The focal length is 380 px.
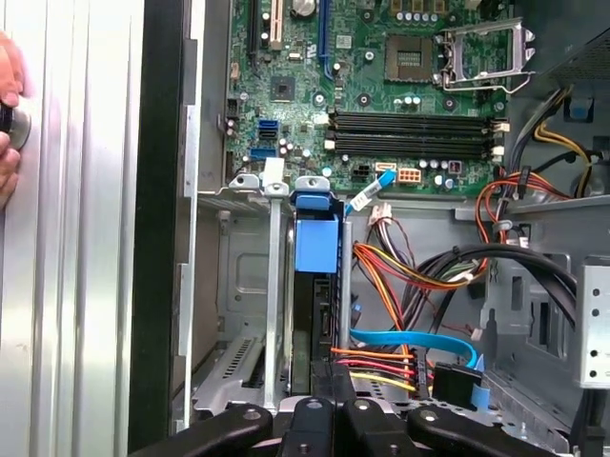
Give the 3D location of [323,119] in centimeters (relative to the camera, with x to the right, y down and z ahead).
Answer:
(1.6, -9.8, 32.4)

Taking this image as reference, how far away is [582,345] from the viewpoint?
0.183 m

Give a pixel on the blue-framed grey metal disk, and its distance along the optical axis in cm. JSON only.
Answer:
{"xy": [315, 285], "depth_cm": 19.4}

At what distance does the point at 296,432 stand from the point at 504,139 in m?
0.326

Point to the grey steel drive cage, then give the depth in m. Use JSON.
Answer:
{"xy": [274, 305], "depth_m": 0.192}

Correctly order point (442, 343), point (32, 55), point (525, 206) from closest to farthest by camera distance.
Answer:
point (442, 343)
point (525, 206)
point (32, 55)

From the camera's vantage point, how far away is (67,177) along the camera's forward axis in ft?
1.147

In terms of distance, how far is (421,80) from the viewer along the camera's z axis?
0.325m

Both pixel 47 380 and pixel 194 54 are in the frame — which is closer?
pixel 194 54

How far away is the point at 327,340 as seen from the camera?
194 millimetres

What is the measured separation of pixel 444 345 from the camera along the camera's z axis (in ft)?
0.674

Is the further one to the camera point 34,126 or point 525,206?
point 34,126

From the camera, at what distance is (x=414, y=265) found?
339 mm

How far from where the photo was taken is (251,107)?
1.078ft

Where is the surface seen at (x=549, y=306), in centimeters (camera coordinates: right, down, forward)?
(21.4, 6.3, 32.6)

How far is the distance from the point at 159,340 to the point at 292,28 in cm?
28.3

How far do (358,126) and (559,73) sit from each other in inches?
6.19

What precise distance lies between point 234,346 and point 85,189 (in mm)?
204

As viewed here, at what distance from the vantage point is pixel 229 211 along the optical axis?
1.121 feet
